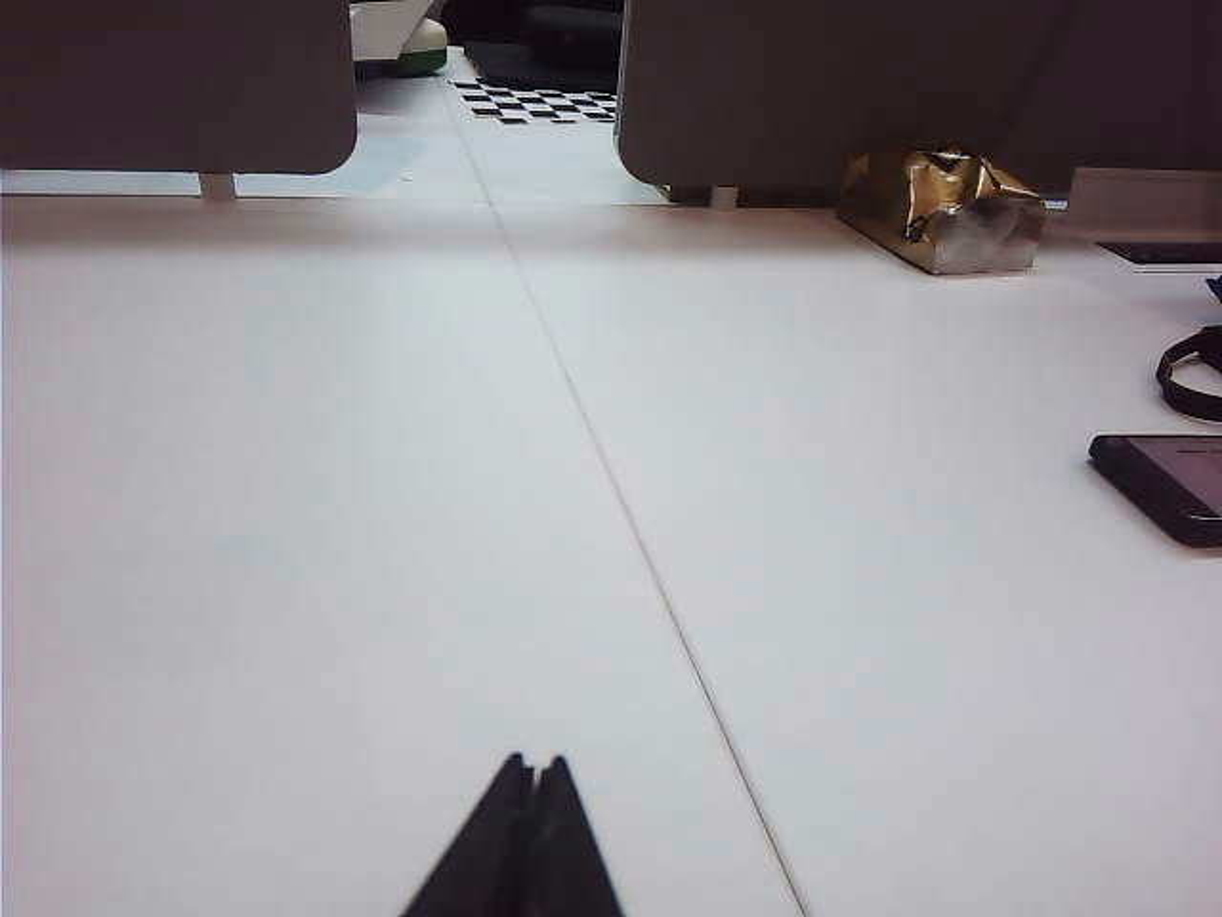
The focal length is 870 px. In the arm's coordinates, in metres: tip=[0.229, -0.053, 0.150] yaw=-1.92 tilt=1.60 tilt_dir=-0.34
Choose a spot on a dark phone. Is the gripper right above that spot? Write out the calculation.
Dark phone: pixel (1165, 484)
Where the gripper would land: below the image
Gap right in the image ≈ 0.265 m
Gap up in the image ≈ 0.284 m
Image right, in the arm's axes = (cos(yaw), sin(yaw)) = (cos(-1.92), sin(-1.92)) = (-0.342, -0.940)
Image up, in the arm's axes = (-sin(yaw), cos(yaw)) = (0.940, -0.342)
Move = gap right × image right + gap up × image up = 0.265 × (-0.342, -0.940) + 0.284 × (0.940, -0.342) = (0.176, -0.346) m
Target = tip + move = (0.229, -0.053) + (0.176, -0.346) = (0.405, -0.399) m
Distance to move = √(0.176² + (-0.346)²) = 0.388 m
Lined up (within 0.02 m)? 0.388 ≥ 0.02, so no
